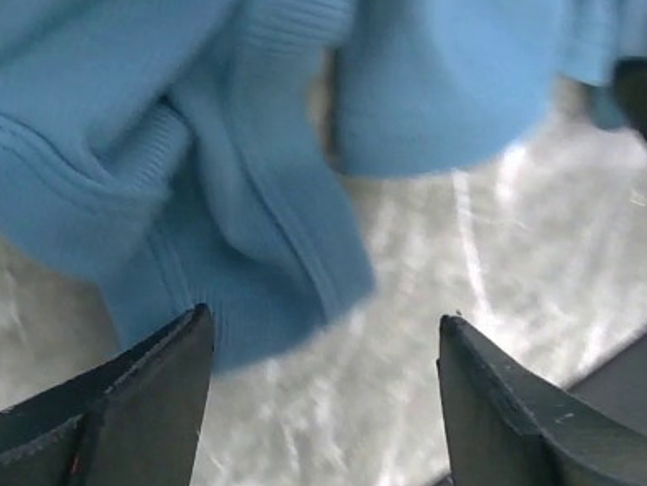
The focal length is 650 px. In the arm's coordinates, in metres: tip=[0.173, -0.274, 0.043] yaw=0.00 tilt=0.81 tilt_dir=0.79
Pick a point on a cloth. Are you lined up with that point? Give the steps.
Cloth: at (73, 38)
Going straight down, the gripper lands at: (294, 307)
Error right in the picture ≈ -0.045 m
Error up in the picture ≈ 0.063 m
Picture right, in the arm's axes = (cos(yaw), sin(yaw)) = (cos(0.00), sin(0.00)) = (1.000, 0.000)
Picture up, in the arm's axes = (-sin(yaw), cos(yaw)) = (0.000, 1.000)
Move = error right × picture right + error up × picture up = -0.045 × (1.000, 0.000) + 0.063 × (0.000, 1.000) = (-0.045, 0.063) m
New position = tip + move = (0.173, -0.274) + (-0.045, 0.063) = (0.128, -0.211) m
Length of the move = √((-0.045)² + 0.063²) = 0.077 m
Lined up (within 0.02 m)? 0.077 ≥ 0.02, so no
